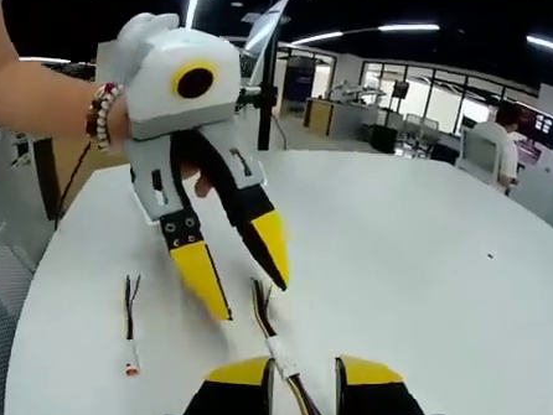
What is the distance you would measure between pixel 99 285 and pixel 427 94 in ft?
20.57

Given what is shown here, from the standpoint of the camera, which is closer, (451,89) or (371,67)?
(451,89)

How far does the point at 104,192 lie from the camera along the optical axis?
1.257 ft

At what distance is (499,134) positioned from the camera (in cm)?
140.2

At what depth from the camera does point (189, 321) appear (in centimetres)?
18.2

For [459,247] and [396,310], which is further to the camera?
[459,247]

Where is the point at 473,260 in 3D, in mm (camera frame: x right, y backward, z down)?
(275, -287, 66)

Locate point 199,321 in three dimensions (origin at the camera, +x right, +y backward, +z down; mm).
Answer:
(-62, -183, 86)

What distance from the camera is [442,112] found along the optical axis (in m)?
4.57

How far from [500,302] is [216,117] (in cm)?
35.3

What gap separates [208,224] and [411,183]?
46.6cm

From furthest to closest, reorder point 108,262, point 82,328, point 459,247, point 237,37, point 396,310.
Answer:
1. point 237,37
2. point 459,247
3. point 108,262
4. point 396,310
5. point 82,328

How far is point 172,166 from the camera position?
169mm

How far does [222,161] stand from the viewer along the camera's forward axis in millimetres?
181

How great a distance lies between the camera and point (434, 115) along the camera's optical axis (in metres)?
4.69

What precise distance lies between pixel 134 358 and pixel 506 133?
90.77 inches

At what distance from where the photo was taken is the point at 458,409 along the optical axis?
110 millimetres
